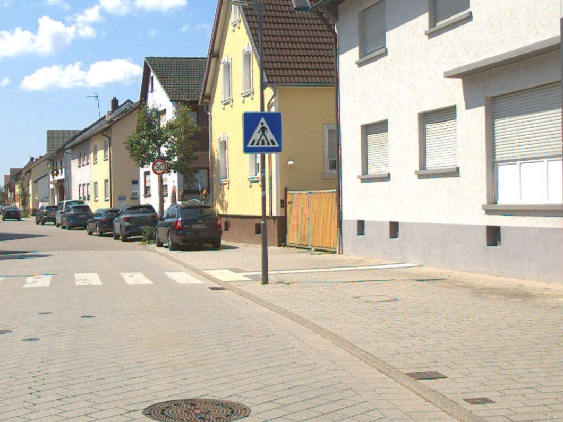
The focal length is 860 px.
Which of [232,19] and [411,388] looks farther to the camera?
[232,19]

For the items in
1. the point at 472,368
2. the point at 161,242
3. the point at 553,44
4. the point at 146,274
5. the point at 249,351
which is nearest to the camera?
the point at 472,368

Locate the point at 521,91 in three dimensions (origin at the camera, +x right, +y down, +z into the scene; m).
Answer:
(4.35, -2.07, 15.71)

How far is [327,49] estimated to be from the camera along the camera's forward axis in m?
29.7

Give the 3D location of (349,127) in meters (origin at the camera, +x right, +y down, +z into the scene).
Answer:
(1.85, -2.18, 23.48)

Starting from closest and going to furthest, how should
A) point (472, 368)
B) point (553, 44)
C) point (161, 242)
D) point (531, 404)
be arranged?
point (531, 404)
point (472, 368)
point (553, 44)
point (161, 242)

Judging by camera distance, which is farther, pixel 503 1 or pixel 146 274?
pixel 146 274

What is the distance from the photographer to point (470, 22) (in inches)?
670

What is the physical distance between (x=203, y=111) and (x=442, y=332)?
113 feet

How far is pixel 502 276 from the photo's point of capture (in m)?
15.9

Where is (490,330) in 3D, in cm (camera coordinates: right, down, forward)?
(239, 130, 991)

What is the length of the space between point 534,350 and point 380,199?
13.1m

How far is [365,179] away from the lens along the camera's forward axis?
73.7 ft

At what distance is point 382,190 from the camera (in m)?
21.4

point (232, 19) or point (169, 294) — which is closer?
point (169, 294)

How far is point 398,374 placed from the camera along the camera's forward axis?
7.66 m

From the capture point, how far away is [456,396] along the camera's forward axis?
681 centimetres

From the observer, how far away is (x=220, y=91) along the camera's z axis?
112 feet

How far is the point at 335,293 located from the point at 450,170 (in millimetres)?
4969

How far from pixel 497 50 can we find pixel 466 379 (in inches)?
394

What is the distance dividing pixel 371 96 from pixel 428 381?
15.2m

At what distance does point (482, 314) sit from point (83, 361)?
5.37 metres

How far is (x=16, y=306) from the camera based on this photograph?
1304 cm
